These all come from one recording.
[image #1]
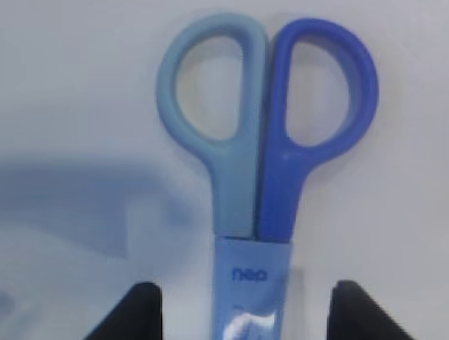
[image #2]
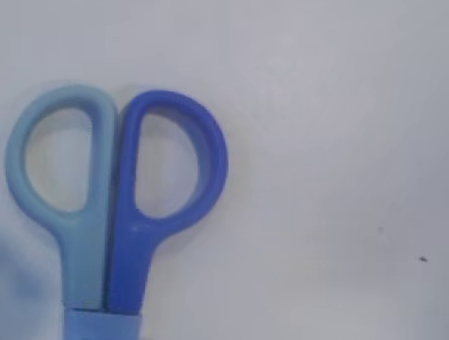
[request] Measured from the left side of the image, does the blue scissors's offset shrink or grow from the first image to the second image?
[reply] Shrink.
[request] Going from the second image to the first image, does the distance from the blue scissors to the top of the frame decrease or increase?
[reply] Decrease.
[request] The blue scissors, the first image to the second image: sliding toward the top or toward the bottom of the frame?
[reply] Toward the bottom.
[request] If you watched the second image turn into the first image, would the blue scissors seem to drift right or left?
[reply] Right.
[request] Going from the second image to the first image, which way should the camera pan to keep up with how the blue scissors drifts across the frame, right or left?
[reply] Right.
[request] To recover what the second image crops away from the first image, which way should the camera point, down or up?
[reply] Down.
